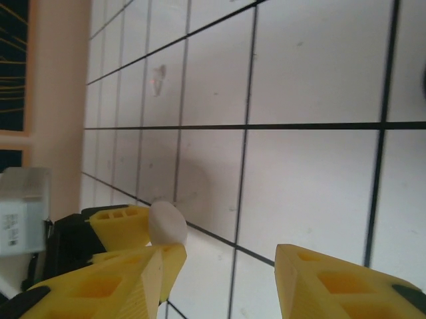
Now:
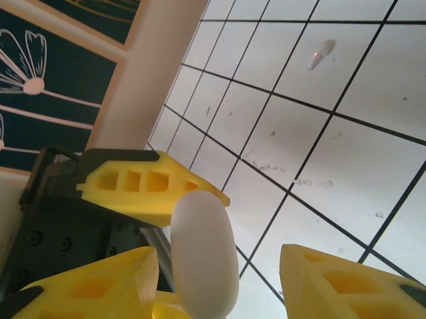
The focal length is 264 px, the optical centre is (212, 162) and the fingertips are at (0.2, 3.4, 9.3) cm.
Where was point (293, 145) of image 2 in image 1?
[165, 170]
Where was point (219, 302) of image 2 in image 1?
out of view
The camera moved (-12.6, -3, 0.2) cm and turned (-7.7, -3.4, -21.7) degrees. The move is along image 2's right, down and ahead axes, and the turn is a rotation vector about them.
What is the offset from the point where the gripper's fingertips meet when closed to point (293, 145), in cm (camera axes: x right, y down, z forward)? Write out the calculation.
In image 1: (165, 170)
Lens distortion: small
Without the rotation = (165, 170) rotated by (7.7, 3.4, 21.7) degrees = (187, 120)
Parallax in x = 187 - 293 = -106 px
Pixels from centre = 187 - 212 = -25 px
Depth = (focal length · move right - pixels from centre · move ahead) / parallax = (264 · (-12.6) - (-25) · 0.2) / (-106) = (-3326.4 - (-5)) / (-106) = -3321.4 / (-106) = 31.3 cm
Right of the camera = (x - centre x) · depth / focal length = (293 - 212) · 31.3 / 264 = 9.6 cm
Down from the camera = (y - centre y) · depth / focal length = (145 - 162) · 31.3 / 264 = -2.0 cm
From the fingertips = (right, down, depth) - fingertips = (9.6, -2.0, 31.3) - (0.2, 3.4, 9.3) = (9.4, -5.4, 22.0) cm
Would closing now pinch that exact spot? no
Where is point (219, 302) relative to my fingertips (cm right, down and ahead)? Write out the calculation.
In image 1: out of view, so can't triangulate
Depth by eye ≈ 8.7 cm
Right of the camera = (x - centre x) · depth / focal length = (219 - 212) · 8.7 / 264 = 0.2 cm
Down from the camera = (y - centre y) · depth / focal length = (302 - 162) · 8.7 / 264 = 4.6 cm
From the fingertips = (right, down, depth) - fingertips = (0.2, 4.6, 8.7) - (0.2, 3.4, 9.3) = (0.0, 1.2, -0.6) cm
Would closing now pinch that exact spot? yes
